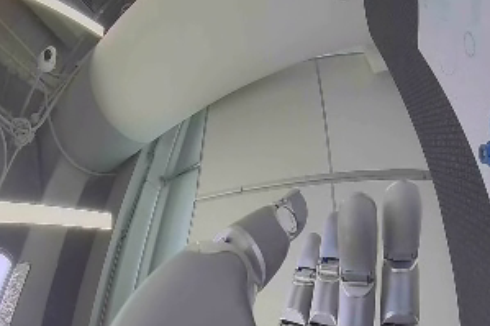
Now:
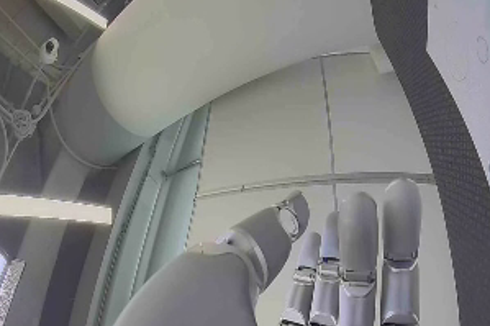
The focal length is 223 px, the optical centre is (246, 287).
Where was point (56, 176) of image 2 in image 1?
[55, 183]
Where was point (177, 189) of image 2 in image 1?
[176, 193]
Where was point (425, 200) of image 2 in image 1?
[424, 200]
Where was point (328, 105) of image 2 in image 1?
[324, 106]
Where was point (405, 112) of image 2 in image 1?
[400, 109]
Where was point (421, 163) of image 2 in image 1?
[417, 159]
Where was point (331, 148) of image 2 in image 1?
[328, 147]
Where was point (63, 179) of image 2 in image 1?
[62, 186]
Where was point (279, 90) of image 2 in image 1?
[275, 93]
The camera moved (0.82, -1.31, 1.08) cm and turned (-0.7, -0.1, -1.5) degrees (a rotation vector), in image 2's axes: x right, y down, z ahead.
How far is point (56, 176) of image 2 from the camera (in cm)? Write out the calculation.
In image 1: (55, 183)
Lens distortion: too large to triangulate
Depth ≈ 138.7 cm
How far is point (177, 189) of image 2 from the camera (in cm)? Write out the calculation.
In image 1: (176, 193)
Lens distortion: too large to triangulate
Depth ≈ 175.7 cm
